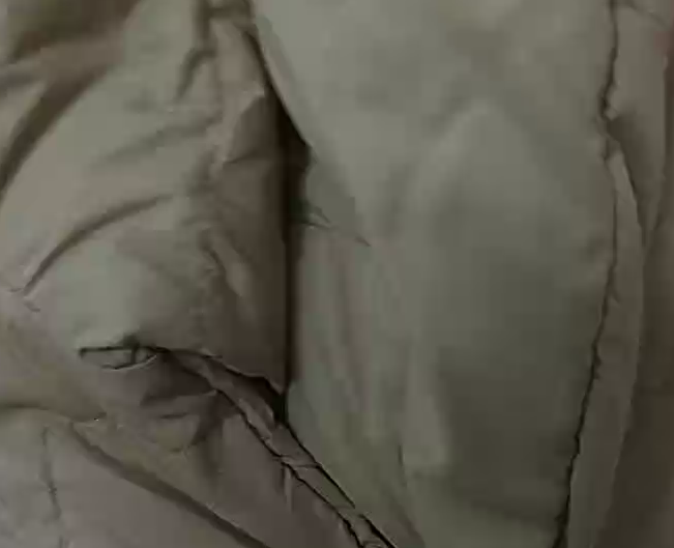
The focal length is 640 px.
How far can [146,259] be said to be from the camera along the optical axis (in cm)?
12.0

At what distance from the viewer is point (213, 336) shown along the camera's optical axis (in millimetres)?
116

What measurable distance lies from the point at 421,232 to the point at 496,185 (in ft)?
0.046

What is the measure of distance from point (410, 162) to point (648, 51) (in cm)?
4.4

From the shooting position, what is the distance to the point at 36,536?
115 mm

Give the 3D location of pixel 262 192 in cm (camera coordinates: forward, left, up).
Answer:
(12.3, 1.4, 1.6)

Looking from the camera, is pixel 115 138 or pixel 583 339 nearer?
pixel 583 339

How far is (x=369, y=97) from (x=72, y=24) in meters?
0.079

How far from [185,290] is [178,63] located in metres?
0.050

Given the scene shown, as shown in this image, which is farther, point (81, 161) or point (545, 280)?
point (81, 161)

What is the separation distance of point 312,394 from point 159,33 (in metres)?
0.085

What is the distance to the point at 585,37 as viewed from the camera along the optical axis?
0.298 feet

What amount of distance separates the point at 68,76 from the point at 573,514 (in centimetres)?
13.8

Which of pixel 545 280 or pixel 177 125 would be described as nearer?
pixel 545 280

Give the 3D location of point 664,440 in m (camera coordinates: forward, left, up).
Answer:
(0.107, -0.063, -0.029)

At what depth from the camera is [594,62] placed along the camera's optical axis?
0.297 feet

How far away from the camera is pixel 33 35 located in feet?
0.444

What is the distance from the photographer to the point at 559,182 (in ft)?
0.294

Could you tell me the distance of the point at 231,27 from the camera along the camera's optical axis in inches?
5.07

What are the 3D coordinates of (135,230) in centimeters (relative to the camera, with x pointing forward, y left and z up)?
(12.3, 4.0, 1.0)

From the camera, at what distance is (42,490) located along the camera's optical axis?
11.6cm
